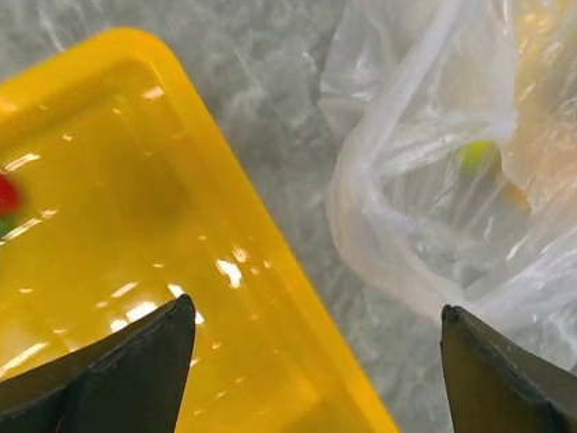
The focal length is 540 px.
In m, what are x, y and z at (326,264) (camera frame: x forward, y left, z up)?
(0.316, -0.023, -0.029)

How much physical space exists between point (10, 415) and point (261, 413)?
0.249 metres

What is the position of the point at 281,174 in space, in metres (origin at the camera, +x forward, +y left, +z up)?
(0.301, 0.003, 0.023)

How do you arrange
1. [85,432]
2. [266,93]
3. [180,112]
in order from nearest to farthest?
[85,432]
[180,112]
[266,93]

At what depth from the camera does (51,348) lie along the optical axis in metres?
0.262

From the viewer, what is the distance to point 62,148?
0.843ft

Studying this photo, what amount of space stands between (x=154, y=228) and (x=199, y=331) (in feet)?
0.195

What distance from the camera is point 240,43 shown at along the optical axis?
0.943 ft

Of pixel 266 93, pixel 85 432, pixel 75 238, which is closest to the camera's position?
pixel 85 432

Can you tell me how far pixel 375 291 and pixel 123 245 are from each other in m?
0.152

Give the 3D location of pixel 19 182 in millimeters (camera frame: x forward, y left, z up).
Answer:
(252, 120, 15)

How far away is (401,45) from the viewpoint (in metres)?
0.320

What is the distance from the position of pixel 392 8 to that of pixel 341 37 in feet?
0.126

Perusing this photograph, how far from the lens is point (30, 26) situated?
25.2 centimetres

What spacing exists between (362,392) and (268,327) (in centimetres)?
6.8

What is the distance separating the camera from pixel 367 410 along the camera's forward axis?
0.858 feet

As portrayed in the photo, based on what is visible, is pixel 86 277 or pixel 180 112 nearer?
pixel 180 112

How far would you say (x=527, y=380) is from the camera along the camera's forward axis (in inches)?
3.37

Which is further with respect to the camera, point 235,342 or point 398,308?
point 398,308

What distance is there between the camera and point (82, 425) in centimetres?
8.8

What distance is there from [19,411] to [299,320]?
18.8 centimetres

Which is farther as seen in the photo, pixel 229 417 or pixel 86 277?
pixel 229 417

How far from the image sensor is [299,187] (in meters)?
0.306
